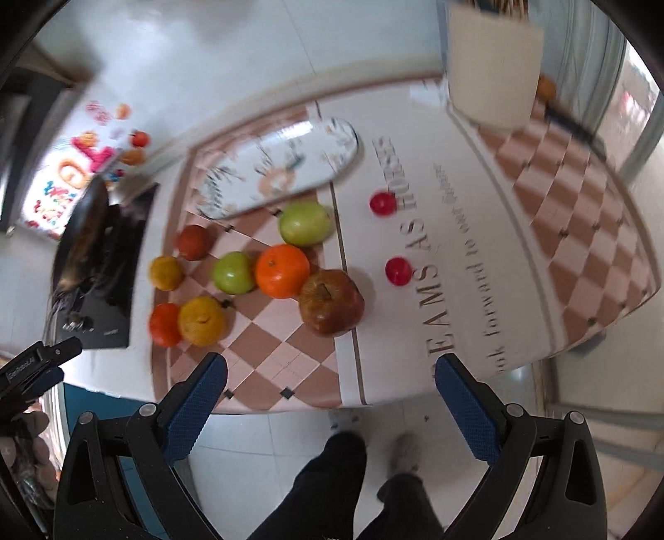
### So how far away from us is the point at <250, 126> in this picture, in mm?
458

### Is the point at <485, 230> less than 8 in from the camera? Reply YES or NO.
NO

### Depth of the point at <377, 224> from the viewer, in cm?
30.4

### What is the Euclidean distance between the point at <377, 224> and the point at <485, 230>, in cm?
13.6

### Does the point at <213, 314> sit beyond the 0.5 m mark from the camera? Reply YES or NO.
NO

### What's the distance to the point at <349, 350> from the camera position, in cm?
26.5

